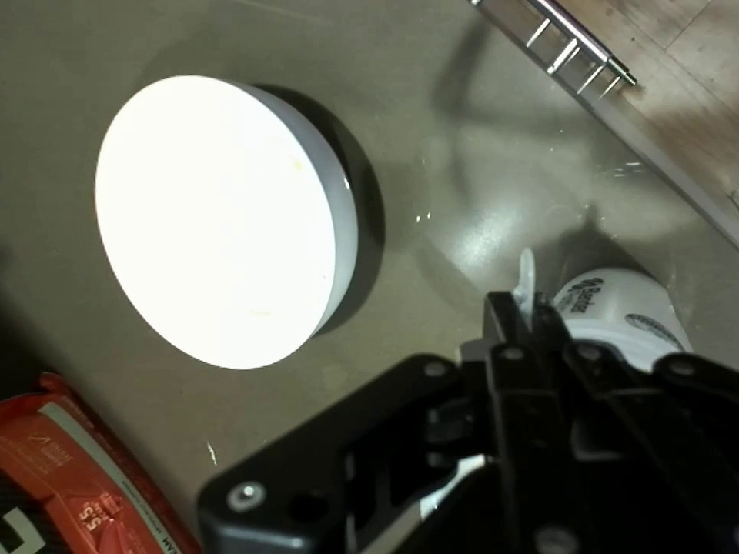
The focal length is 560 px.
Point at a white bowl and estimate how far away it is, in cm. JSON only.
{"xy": [227, 208], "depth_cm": 31.6}
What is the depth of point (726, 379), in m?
0.117
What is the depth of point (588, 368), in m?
0.123
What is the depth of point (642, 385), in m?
0.116
